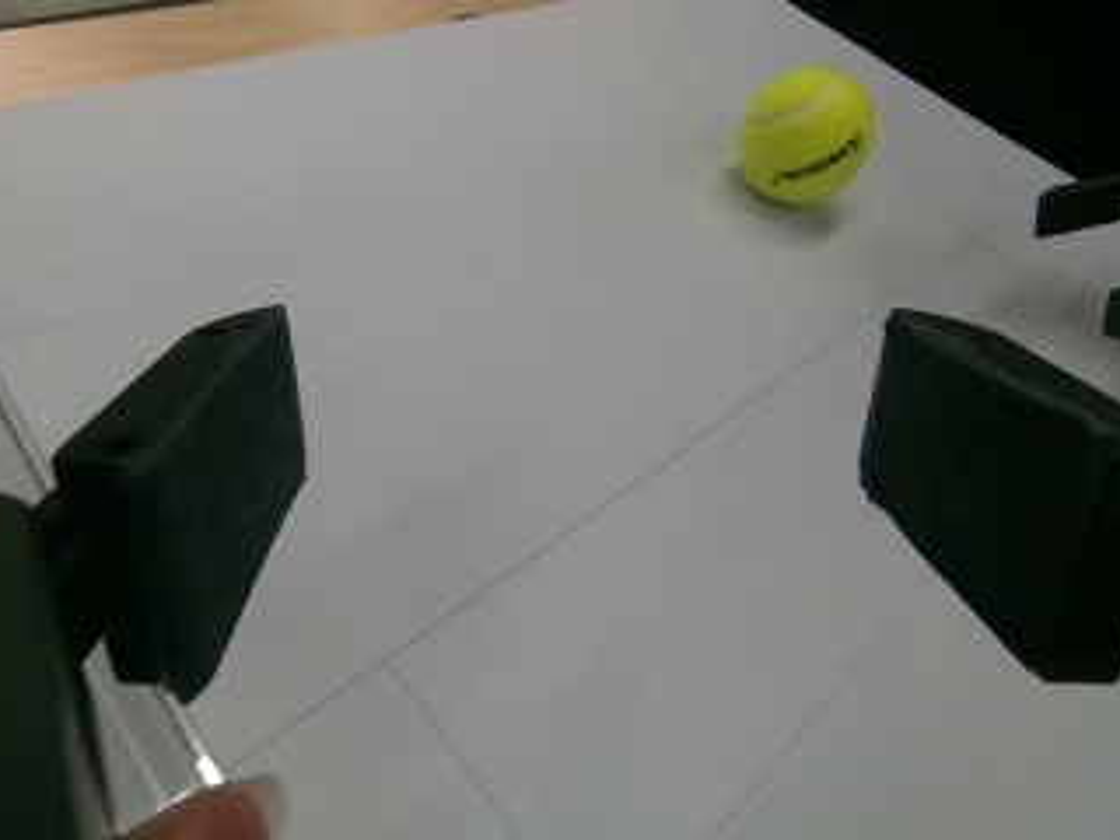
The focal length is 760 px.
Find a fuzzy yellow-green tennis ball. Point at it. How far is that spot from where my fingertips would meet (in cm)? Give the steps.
Where the fingertips would meet: pixel (569, 387), depth ≈ 10.8 cm
Fuzzy yellow-green tennis ball: pixel (806, 138), depth ≈ 36.4 cm
Forward = object depth − fingertip depth = 36.4 − 10.8 = 25.6 cm
Right of the fingertips ≈ 12.6 cm
Down from the fingertips ≈ -13.1 cm
Total distance = √(forward² + right² + down²) = √(25.6² + 12.6² + (-13.1)²) = 31.4 cm
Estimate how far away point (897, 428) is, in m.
0.099
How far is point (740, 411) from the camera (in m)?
0.307
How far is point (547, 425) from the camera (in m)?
0.280
